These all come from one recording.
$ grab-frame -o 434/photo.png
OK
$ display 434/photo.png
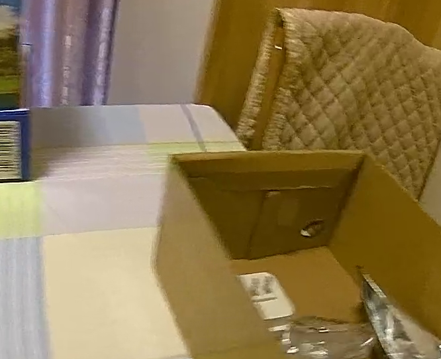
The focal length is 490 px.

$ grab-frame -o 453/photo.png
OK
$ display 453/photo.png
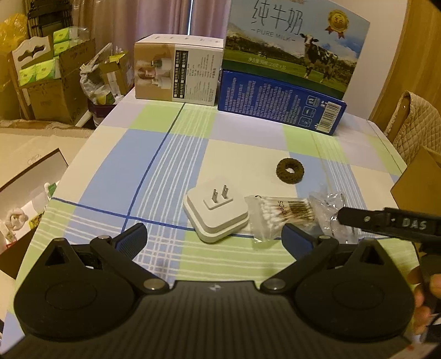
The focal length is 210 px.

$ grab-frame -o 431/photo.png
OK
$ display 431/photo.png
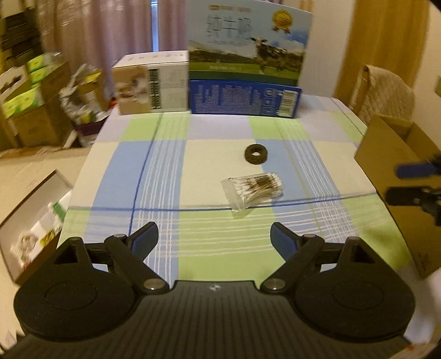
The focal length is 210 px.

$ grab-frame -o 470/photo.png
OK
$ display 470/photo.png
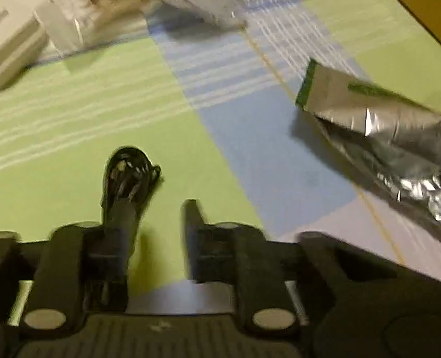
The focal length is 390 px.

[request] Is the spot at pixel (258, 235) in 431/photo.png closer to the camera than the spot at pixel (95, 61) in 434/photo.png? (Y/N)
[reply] Y.
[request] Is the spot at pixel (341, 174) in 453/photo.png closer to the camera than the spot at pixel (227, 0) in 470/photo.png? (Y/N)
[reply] N.
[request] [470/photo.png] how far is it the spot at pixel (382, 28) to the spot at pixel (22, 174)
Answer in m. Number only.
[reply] 0.321
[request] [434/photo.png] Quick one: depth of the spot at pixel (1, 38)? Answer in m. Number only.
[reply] 0.446
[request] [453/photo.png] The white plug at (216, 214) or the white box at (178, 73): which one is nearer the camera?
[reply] white plug
